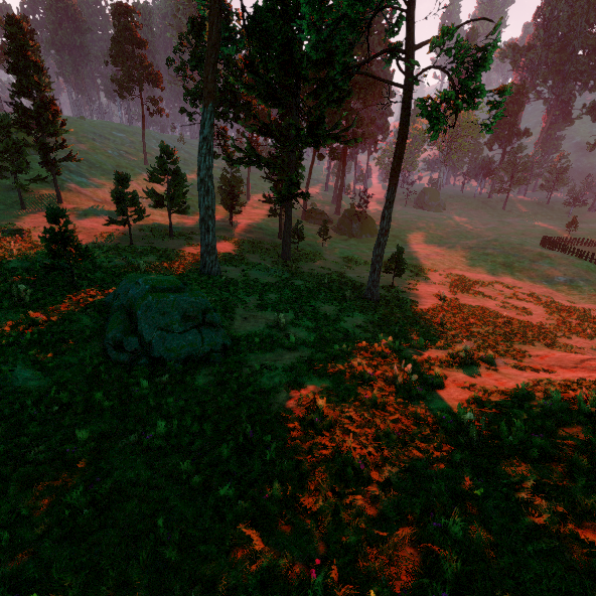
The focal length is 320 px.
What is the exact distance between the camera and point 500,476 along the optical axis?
497 cm

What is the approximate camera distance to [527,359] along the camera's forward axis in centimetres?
1441

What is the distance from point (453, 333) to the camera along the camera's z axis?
17.3 metres

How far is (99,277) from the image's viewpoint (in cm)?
1622

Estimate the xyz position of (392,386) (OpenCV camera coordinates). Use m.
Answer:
(2.53, 2.38, 8.75)

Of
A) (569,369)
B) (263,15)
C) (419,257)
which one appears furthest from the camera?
(419,257)

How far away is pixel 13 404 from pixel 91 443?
2.87 meters

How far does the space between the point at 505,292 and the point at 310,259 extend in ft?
62.3

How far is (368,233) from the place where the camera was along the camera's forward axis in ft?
167

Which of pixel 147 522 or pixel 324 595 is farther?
pixel 147 522

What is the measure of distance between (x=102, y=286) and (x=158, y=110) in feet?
191

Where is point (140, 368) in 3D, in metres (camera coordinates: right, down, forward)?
(-4.70, 2.12, 9.50)

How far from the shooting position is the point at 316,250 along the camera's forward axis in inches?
1591

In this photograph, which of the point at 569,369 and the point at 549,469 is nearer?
the point at 549,469

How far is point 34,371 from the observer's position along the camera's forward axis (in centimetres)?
873

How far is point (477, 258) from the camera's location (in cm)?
4237

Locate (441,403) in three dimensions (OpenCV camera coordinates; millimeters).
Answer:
(3580, 2632, 8145)

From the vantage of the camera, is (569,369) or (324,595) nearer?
(324,595)

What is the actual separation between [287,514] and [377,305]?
17609 millimetres

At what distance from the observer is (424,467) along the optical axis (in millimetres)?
5385

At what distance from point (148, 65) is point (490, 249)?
61166mm

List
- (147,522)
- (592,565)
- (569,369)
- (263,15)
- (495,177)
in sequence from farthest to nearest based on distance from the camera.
1. (495,177)
2. (263,15)
3. (569,369)
4. (147,522)
5. (592,565)

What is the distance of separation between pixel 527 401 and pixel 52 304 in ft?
51.3
